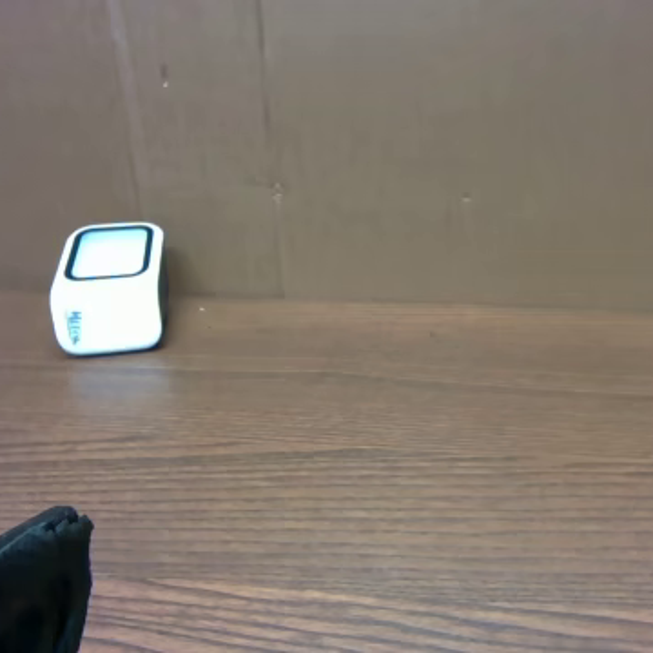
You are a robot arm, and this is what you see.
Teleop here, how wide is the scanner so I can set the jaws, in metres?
0.096
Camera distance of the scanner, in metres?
0.509
